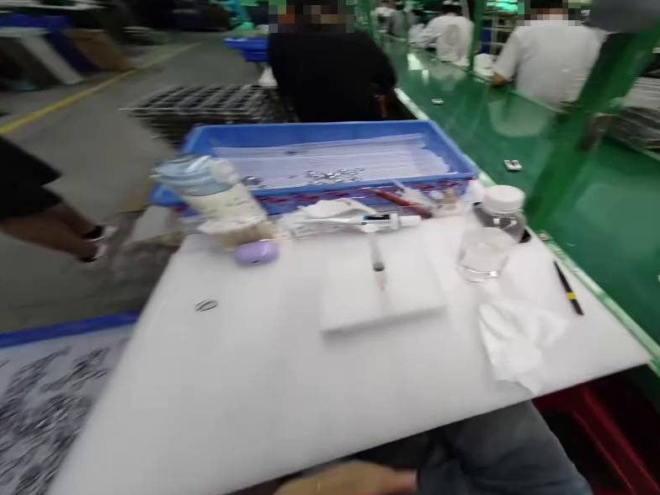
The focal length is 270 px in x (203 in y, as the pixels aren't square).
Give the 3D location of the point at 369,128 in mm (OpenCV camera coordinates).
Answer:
(106, -428, 760)

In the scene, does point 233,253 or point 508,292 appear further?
point 233,253

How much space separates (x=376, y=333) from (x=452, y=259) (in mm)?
175

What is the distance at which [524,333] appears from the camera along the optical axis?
26.0cm

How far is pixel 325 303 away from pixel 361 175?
1.408ft

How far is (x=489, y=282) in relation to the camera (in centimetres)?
33.2

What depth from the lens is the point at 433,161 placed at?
654 mm

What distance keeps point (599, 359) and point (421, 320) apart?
0.228 m

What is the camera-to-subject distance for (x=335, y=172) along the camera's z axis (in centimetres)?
67.7

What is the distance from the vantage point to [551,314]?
0.268 meters

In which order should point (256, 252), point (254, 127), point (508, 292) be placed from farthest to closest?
point (254, 127) > point (256, 252) > point (508, 292)

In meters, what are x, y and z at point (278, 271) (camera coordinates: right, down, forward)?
(-0.066, 0.047, 0.440)

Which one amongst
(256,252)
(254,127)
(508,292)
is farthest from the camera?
(254,127)

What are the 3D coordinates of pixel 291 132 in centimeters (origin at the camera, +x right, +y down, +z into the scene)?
(-8.4, -38.6, 79.0)

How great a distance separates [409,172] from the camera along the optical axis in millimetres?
626

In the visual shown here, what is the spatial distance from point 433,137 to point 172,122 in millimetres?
1021

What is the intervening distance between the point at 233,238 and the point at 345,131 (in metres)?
0.512

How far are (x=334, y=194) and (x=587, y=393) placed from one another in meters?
0.718

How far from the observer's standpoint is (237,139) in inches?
31.61

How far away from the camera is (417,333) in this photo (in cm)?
29.5

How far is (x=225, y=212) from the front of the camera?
46.5cm

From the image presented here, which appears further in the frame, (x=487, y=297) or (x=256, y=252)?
(x=256, y=252)
